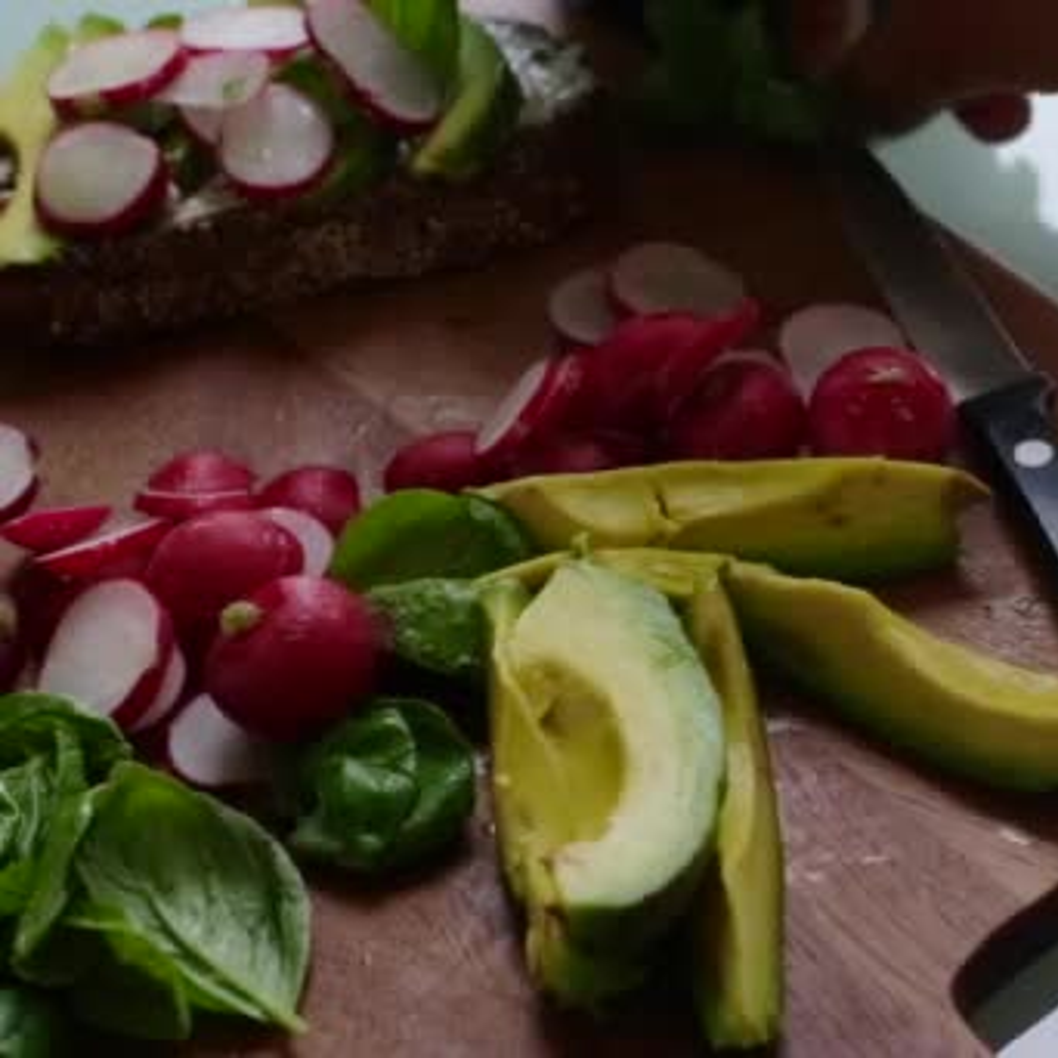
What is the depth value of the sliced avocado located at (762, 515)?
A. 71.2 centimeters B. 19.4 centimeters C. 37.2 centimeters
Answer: A
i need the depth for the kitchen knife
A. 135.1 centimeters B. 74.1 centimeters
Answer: B
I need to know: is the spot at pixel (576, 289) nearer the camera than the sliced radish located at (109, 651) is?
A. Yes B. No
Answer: B
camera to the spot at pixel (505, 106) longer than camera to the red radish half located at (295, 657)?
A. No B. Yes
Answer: B
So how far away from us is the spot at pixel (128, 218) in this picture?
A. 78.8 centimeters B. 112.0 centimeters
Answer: A
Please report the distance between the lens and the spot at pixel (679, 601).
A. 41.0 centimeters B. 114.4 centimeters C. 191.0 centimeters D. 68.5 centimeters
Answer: D
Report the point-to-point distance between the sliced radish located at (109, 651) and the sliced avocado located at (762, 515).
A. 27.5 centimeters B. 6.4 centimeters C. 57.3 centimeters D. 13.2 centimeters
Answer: D
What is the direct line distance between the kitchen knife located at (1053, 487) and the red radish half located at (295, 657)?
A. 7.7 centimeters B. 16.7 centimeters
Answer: B
